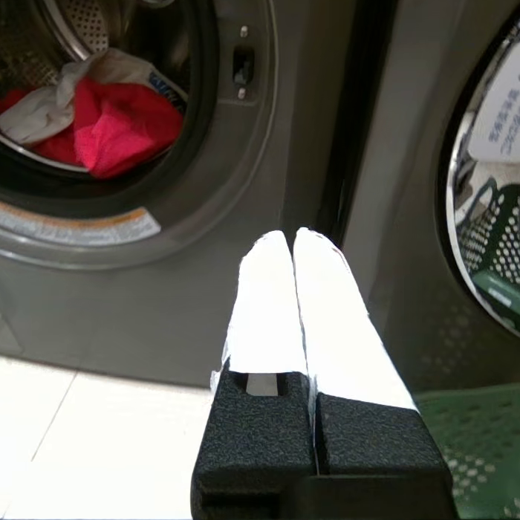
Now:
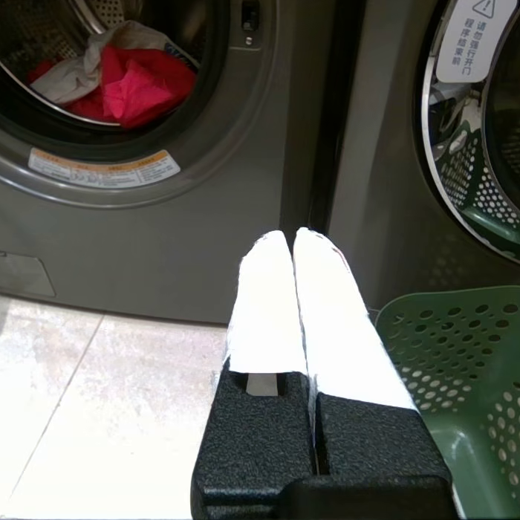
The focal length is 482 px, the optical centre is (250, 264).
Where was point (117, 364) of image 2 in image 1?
[90, 432]
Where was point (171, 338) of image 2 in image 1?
[152, 400]
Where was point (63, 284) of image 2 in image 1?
[31, 340]
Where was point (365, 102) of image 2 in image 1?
[379, 172]
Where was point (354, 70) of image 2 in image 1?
[367, 134]
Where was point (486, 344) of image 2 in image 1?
[507, 438]
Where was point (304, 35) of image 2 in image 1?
[308, 93]
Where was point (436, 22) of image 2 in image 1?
[472, 90]
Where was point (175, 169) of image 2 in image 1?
[155, 229]
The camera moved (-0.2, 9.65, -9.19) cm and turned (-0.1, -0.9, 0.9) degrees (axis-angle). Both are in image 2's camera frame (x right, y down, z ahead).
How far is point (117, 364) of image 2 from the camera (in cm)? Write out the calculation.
In image 1: (90, 432)
Lens distortion: small
With the camera's turn undone = (90, 432) rotated by (0.1, 0.9, -0.9) degrees = (101, 433)
Shift in y = 433 − 364 = 69 px
Pixels from centre = 433 − 264 = 169 px
Depth = (focal length × move down − pixels from centre × move ahead) / shift = (482 × 9.65 − 169 × (-9.19)) / 69 = (4651.3 − (-1553.11)) / 69 = 6204.41 / 69 = 89.9 cm
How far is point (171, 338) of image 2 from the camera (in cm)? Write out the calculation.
In image 1: (152, 400)
Lens distortion: small
With the camera's turn undone = (152, 400) rotated by (0.1, 0.9, -0.9) degrees = (162, 400)
Shift in y = 400 − 338 = 62 px
Pixels from centre = 400 − 264 = 136 px
Depth = (focal length × move down − pixels from centre × move ahead) / shift = (482 × 9.65 − 136 × (-9.19)) / 62 = (4651.3 − (-1249.84)) / 62 = 5901.14 / 62 = 95.2 cm
